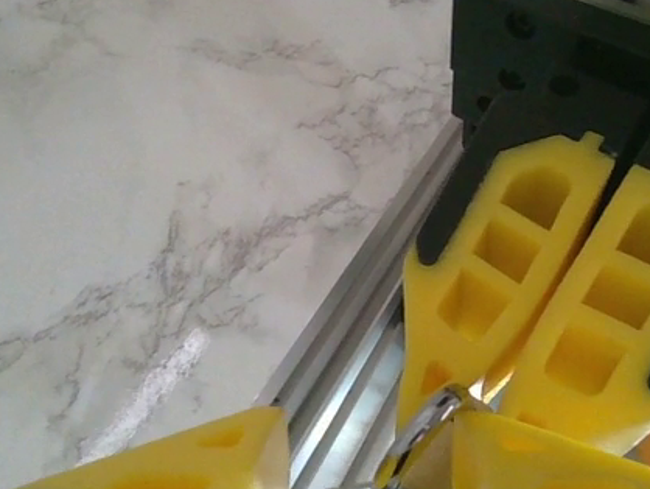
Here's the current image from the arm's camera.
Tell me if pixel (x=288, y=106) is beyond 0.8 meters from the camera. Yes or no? No
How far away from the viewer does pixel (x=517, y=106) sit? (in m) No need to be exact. The camera is 0.11 meters from pixel (x=517, y=106).
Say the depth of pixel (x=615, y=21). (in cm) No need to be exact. 11 centimeters.
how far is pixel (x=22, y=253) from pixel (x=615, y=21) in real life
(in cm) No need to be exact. Around 23 centimeters, point to point.
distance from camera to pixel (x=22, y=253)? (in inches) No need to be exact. That's 10 inches.
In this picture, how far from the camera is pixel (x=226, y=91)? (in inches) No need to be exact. I'd say 13 inches.
